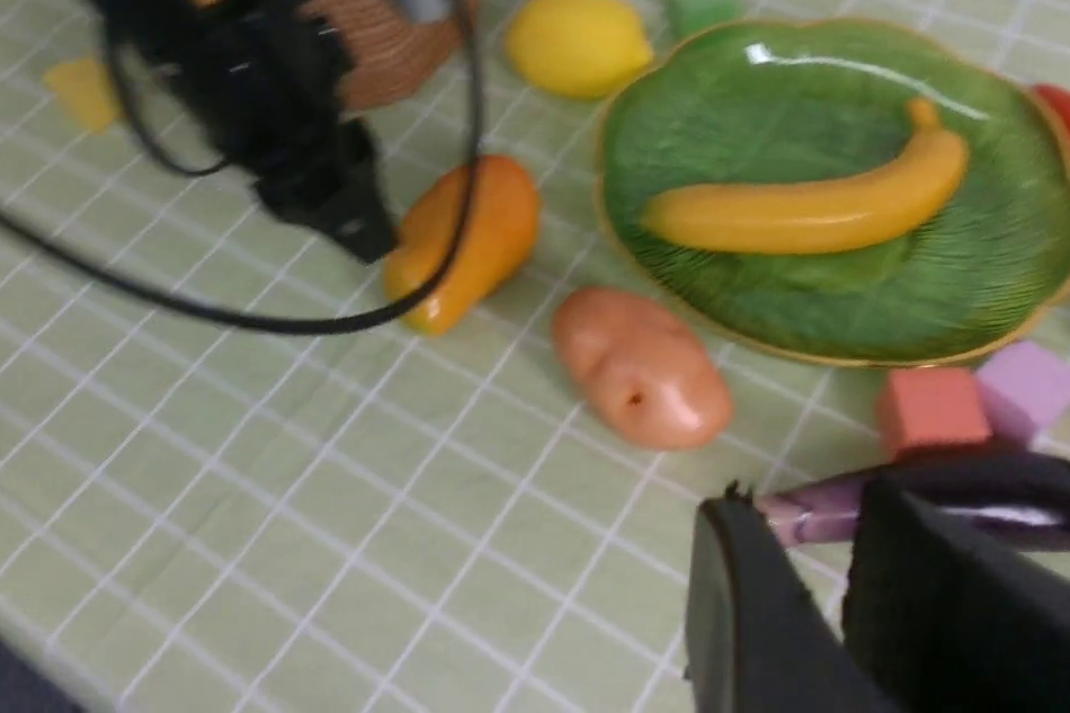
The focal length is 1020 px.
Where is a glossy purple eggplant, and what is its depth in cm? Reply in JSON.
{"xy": [1021, 495], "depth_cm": 44.1}
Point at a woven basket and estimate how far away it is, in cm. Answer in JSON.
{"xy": [400, 50], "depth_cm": 63.3}
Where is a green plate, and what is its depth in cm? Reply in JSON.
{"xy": [770, 100], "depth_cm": 61.7}
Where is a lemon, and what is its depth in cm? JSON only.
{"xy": [576, 41], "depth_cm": 61.8}
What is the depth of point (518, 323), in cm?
56.6
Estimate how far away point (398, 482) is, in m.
0.52
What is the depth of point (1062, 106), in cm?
57.7
